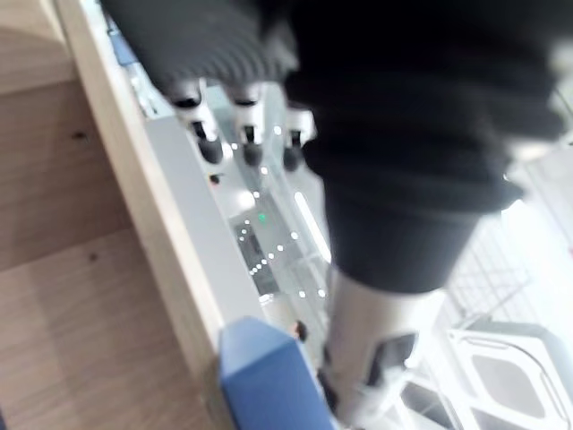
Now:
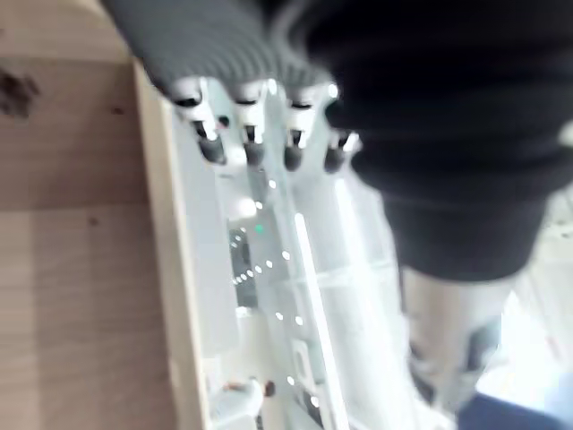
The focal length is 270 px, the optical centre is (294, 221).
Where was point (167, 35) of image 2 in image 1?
on the gripper
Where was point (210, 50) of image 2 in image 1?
on the gripper
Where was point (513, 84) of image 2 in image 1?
on the gripper
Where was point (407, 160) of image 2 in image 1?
on the gripper
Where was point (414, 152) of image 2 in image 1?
on the gripper
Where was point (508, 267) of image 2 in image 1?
on the gripper
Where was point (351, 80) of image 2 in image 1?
on the gripper
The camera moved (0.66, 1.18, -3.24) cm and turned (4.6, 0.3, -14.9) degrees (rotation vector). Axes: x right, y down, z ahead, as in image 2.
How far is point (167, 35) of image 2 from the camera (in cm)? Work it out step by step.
Match in image 1: it moves with the camera, so can't triangulate
Estimated depth ≈ 6.0 cm
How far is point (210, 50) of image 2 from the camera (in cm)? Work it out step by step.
Match in image 1: it moves with the camera, so can't triangulate
Estimated depth ≈ 6.3 cm
